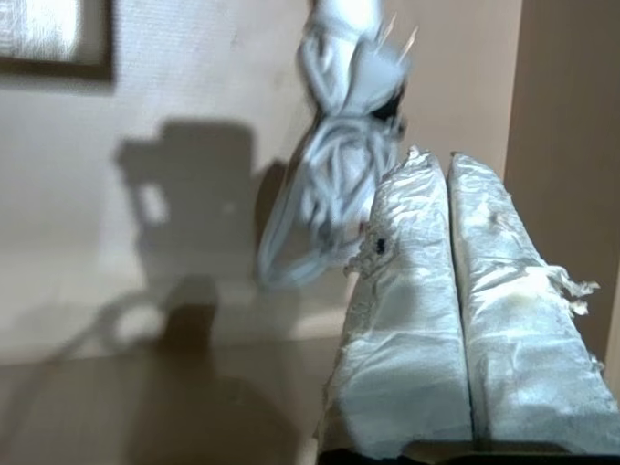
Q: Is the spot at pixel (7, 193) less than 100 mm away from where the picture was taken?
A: No.
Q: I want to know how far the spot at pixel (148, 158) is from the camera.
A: 13.2 in from the camera.
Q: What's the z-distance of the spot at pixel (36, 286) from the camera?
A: About 13.4 in from the camera.
